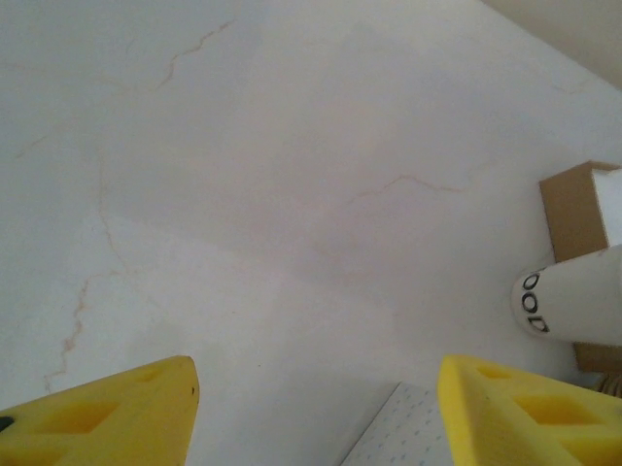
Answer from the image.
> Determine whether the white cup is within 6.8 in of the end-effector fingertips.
No
